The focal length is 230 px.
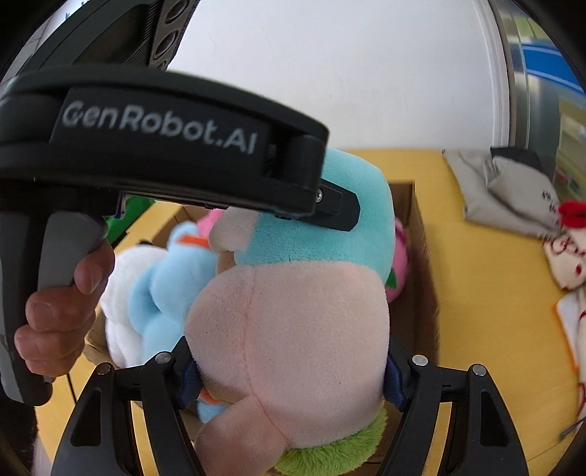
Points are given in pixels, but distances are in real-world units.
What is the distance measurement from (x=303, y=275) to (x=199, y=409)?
21.2 centimetres

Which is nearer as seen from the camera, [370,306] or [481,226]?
[370,306]

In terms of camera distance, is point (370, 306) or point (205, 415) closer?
point (370, 306)

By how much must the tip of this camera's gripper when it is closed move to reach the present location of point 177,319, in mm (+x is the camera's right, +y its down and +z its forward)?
(-101, 24, 49)

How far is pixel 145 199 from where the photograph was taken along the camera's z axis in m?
1.119

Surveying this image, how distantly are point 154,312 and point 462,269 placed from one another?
0.397 meters

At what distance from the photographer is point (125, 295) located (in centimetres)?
21.9

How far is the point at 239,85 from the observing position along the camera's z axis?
594mm

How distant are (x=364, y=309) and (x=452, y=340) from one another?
210 mm

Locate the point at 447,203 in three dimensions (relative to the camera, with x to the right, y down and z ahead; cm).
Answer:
(31.9, -9.9, 36.3)

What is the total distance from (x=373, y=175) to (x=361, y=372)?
0.096m

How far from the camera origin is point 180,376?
0.069 metres

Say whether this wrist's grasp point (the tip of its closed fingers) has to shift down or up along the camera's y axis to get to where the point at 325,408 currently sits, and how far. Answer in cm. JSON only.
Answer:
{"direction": "down", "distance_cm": 2.2}

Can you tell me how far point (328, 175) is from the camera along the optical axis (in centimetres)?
10.2

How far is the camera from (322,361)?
0.072m

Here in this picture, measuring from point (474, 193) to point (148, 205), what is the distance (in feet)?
4.831

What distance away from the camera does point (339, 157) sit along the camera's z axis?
0.351ft

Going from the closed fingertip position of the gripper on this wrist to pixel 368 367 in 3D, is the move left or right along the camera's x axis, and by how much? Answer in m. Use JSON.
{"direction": "right", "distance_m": 0.029}

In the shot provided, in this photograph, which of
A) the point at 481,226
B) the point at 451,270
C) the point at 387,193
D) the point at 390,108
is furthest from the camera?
the point at 390,108

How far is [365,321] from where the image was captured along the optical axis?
0.262 feet

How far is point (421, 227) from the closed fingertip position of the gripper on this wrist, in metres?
0.195

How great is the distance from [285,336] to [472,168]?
577mm

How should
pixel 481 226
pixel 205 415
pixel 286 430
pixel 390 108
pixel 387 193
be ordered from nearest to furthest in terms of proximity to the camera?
pixel 286 430, pixel 387 193, pixel 205 415, pixel 481 226, pixel 390 108

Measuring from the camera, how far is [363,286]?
0.086 m

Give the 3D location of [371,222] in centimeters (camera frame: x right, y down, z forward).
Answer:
(3.9, -1.4, 10.1)

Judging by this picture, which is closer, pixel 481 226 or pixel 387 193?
pixel 387 193

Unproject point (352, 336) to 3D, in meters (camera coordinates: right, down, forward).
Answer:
(0.023, 0.031, 0.076)
